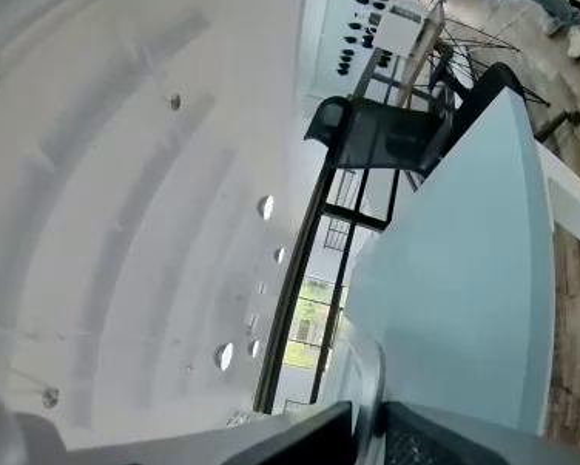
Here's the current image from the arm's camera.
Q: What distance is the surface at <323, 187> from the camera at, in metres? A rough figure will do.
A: 1.21 m
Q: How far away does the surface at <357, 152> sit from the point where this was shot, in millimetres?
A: 1092 mm
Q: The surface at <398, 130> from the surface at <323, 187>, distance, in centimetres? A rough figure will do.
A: 48 cm
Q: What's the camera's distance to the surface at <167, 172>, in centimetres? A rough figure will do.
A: 374 cm
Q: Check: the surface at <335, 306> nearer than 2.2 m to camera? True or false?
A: true
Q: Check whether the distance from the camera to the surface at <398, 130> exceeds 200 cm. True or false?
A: false
